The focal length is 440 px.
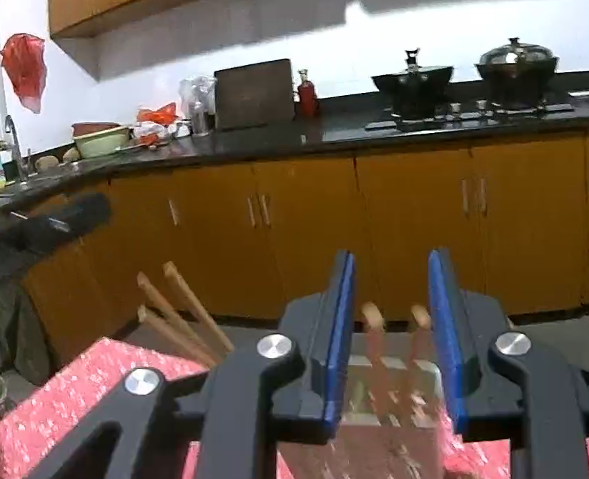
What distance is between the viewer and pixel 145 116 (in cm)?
219.1

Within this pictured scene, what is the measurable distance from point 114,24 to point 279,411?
2.581m

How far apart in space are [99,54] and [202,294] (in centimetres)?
160.1

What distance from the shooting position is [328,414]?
7.6 centimetres

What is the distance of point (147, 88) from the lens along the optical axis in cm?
228.0

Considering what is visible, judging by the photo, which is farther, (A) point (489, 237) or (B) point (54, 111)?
(B) point (54, 111)

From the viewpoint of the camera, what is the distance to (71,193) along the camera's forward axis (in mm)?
1665

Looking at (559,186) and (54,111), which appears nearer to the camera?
(559,186)

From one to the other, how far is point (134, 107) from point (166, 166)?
2.959ft

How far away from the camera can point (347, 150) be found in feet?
4.625

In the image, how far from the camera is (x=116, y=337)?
6.150 feet

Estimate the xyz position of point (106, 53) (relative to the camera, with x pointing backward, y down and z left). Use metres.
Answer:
(-2.320, -1.035, 1.188)

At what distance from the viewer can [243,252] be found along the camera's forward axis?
1713 millimetres

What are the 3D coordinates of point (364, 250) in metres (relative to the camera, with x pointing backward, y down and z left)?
(-1.524, 0.039, -0.241)

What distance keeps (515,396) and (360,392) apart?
28.8 centimetres

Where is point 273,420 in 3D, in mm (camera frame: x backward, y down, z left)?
(-76, 33, 5)

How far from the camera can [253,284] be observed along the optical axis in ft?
5.780

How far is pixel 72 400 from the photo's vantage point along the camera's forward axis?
0.551 metres

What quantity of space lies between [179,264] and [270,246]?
1.559ft

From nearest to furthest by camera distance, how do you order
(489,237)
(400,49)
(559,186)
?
(559,186), (489,237), (400,49)

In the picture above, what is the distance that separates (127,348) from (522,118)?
1.256 m

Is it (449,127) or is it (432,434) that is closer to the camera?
(432,434)

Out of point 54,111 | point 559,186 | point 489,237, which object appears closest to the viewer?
point 559,186
